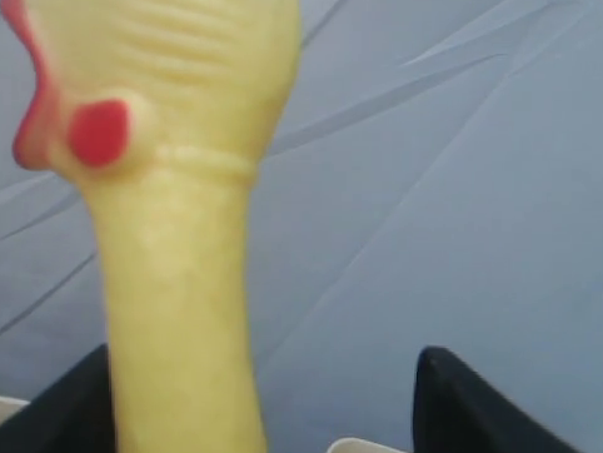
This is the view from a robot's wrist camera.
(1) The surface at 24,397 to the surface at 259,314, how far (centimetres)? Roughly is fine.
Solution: 17
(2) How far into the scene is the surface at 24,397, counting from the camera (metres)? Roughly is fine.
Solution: 0.40
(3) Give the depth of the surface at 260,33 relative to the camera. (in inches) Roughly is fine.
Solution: 4
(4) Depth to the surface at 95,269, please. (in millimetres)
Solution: 373
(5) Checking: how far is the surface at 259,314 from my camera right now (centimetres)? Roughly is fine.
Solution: 44
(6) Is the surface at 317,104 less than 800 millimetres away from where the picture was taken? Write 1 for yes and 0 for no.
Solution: 1
